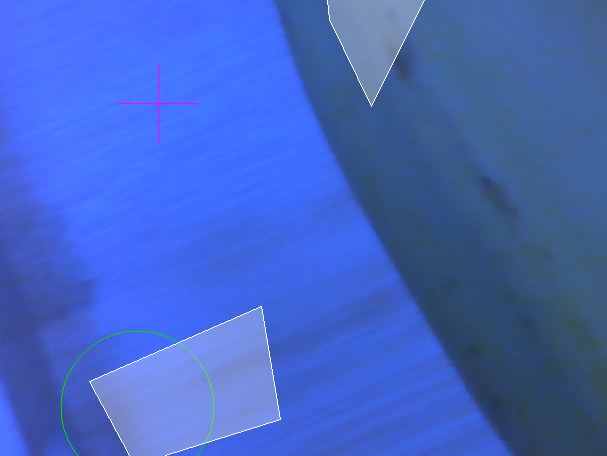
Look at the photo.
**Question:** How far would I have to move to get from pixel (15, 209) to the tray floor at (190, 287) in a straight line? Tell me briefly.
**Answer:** ~3.2 centimeters

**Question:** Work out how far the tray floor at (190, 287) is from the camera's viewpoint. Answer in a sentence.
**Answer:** It's 24.2 centimeters away.

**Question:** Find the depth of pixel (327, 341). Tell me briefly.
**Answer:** 24.1 centimeters.

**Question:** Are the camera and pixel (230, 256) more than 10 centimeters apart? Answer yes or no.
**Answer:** Yes

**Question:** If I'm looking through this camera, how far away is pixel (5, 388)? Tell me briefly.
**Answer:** 22.8 centimeters.

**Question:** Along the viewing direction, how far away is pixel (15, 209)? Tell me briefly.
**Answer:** Approximately 24.3 centimeters.

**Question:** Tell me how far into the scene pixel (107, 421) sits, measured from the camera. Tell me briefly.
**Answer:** 24.3 centimeters from the camera.

